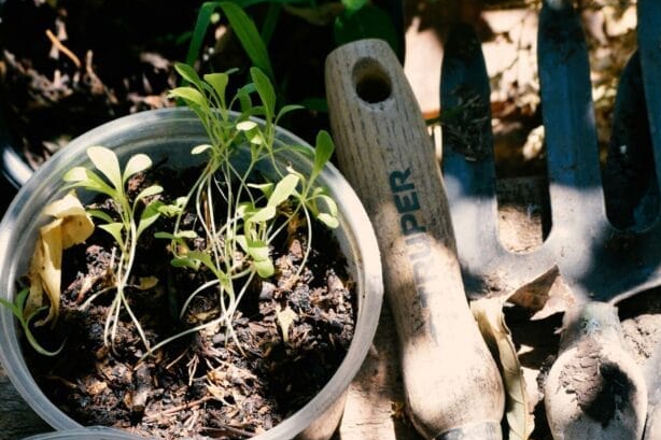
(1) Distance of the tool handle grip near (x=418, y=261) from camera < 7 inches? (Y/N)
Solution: N.
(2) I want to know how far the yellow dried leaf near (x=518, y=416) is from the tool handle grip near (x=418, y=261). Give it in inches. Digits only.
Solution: 2.0
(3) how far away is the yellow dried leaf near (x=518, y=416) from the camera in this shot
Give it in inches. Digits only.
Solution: 17.9
